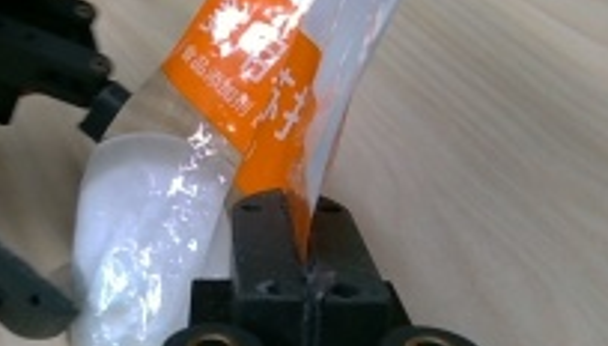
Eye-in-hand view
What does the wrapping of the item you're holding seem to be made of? Shiny, flexible plastic film
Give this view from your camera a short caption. Black gripper pinching a shiny plastic packet
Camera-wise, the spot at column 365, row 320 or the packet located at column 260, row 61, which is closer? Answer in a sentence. Comparing the spot at column 365, row 320 and the packet located at column 260, row 61, the smaller distance from the camera belongs to the spot at column 365, row 320.
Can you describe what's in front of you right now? A shiny plastic packet with an orange label and white Chinese characters is pinched in black gripper jaws. Its clear lower part holds something white, and more black mechanical parts show at the left. Behind it all is a pale surface with a wood-grain look.
